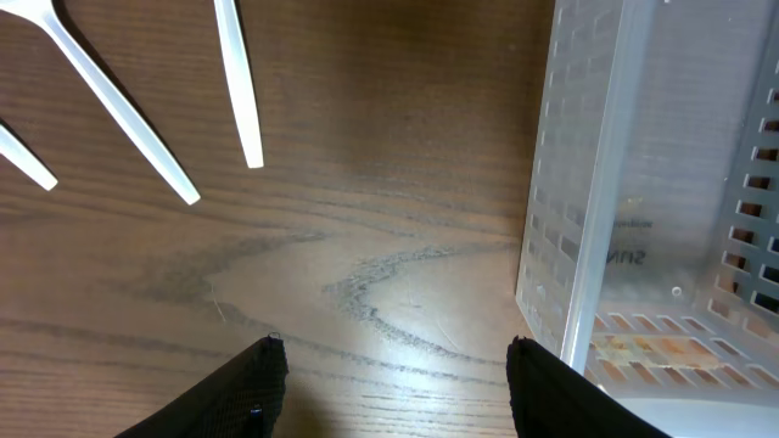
If the box drawn around the spoon at (144, 141) is expanded until it covers the white handle at (15, 151) too, which vertical edge of the box stays where it was, the right or left one?
[a] right [b] left
Answer: [a] right
Turned a quarter turn clockwise, would the spoon at (144, 141) sit above the white handle at (15, 151) in the picture?
[a] no [b] yes
Answer: [a] no
